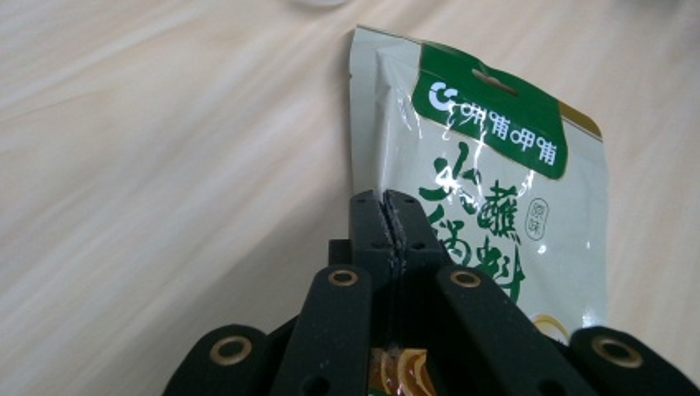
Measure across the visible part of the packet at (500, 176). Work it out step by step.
Physical size ≈ 13.4 cm
Endpoints: (350, 64), (603, 253)
Size in pixels = sqrt((603 - 350)^2 + (253 - 64)^2) = 316 px
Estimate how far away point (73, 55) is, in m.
0.128
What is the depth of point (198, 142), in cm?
12.9
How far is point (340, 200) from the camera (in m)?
0.134
